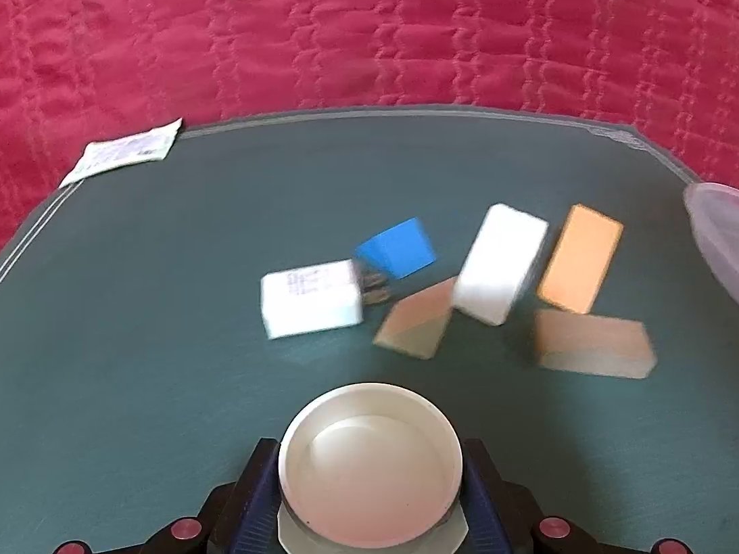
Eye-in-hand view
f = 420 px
Is the blue block at (x=399, y=249) on the right-hand or left-hand side of the small tan block at (x=583, y=343) in this picture?
[1] right
[2] left
[2]
In terms of the image's left and right, which way does the small tan block at (x=583, y=343) go to reach the white round dish at (x=369, y=463)?
[1] left
[2] right
[1]
Is the blue block at (x=399, y=249) too wide for the fingers, given they open to 2 cm?
[1] No
[2] Yes
[2]
Pick farther or closer: relative to the camera, which way must the small tan block at (x=583, y=343) move to reach the white round dish at (x=369, y=463)?
[1] closer
[2] farther
[1]
